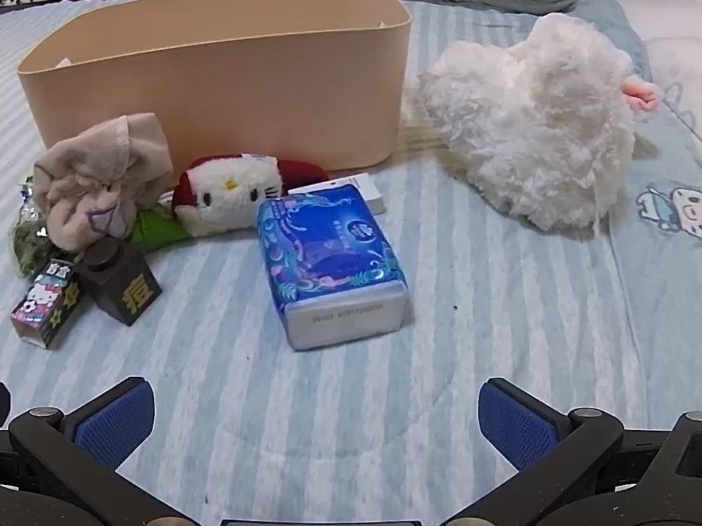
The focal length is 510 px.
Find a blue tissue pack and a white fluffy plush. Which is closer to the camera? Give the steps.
Blue tissue pack: at (332, 265), depth ~ 27.4 cm
White fluffy plush: at (531, 127), depth ~ 31.4 cm
Depths: 27.4 < 31.4
Closer: blue tissue pack
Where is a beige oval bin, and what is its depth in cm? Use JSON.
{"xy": [218, 80], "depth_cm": 30.9}
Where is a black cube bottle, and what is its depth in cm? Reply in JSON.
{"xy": [121, 288], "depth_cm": 27.6}
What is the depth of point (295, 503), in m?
0.220
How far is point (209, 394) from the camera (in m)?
0.259
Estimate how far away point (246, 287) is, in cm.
31.0
